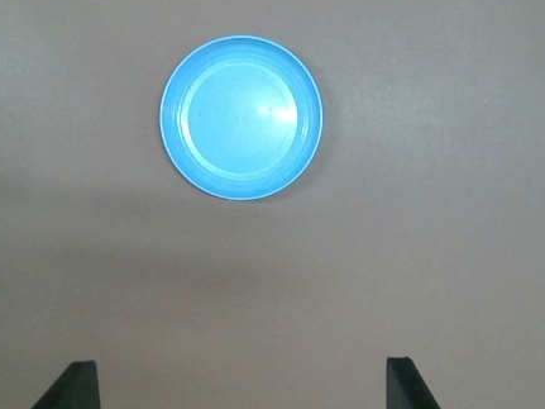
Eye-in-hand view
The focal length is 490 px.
Input: how far away is the point at column 138, row 242 from the camera in this shot
Answer in cm. Format: JSON
Output: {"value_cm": 63.2}
Input: how far away is the point at column 421, row 295 from the camera in this shot
Answer in cm. Format: JSON
Output: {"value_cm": 62.6}
Input: how far away is the point at column 405, row 95 from the camera in this shot
Answer in cm. Format: JSON
Output: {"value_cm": 60.2}
Input: how far away is the plate at column 242, row 118 from the camera in this shot
Answer in cm. Format: JSON
Output: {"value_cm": 60.5}
Input: how far away is the point at column 336, row 258 from the camera in this shot
Answer in cm. Format: JSON
Output: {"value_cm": 62.5}
Input: how far away is the point at column 425, row 279 from the camera in this shot
Answer in cm. Format: JSON
Output: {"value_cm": 62.4}
Input: What is the distance between the camera and the point at column 133, row 42 (cm)? Format: JSON
Output: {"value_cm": 60.7}
